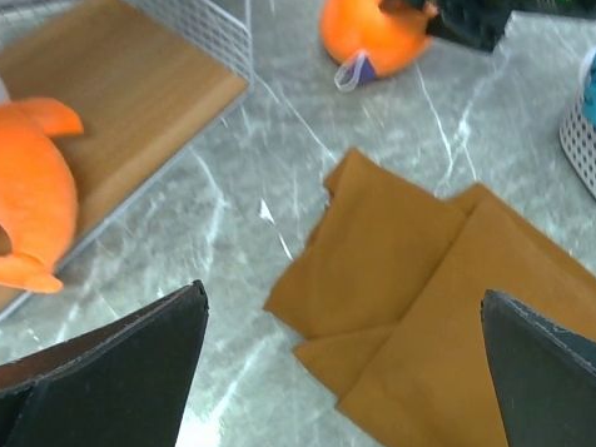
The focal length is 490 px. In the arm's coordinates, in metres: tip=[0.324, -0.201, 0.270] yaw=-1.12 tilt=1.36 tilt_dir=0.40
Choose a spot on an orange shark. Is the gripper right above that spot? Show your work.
Orange shark: at (18, 175)
Where the gripper would land: (289, 414)
Error right in the picture ≈ -0.205 m
Error up in the picture ≈ 0.141 m
Picture right, in the arm's axes = (cos(yaw), sin(yaw)) = (cos(-1.12), sin(-1.12)) = (0.436, -0.900)
Picture up, in the arm's axes = (-sin(yaw), cos(yaw)) = (0.900, 0.436)
Move = error right × picture right + error up × picture up = -0.205 × (0.436, -0.900) + 0.141 × (0.900, 0.436) = (0.038, 0.246) m
Goal = tip + move = (0.324, -0.201) + (0.038, 0.246) = (0.362, 0.045) m
Length of the move = √(0.038² + 0.246²) = 0.249 m
Lined up (within 0.02 m)? 0.249 ≥ 0.02, so no
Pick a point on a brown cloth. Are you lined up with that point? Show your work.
Brown cloth: at (391, 278)
Where the gripper would land: (289, 414)
Error right in the picture ≈ 0.064 m
Error up in the picture ≈ 0.089 m
Picture right, in the arm's axes = (cos(yaw), sin(yaw)) = (cos(-1.12), sin(-1.12)) = (0.436, -0.900)
Picture up, in the arm's axes = (-sin(yaw), cos(yaw)) = (0.900, 0.436)
Move = error right × picture right + error up × picture up = 0.064 × (0.436, -0.900) + 0.089 × (0.900, 0.436) = (0.108, -0.019) m
Goal = tip + move = (0.324, -0.201) + (0.108, -0.019) = (0.432, -0.220) m
Length of the move = √(0.108² + (-0.019)²) = 0.110 m
Lined up (within 0.02 m)? 0.110 ≥ 0.02, so no
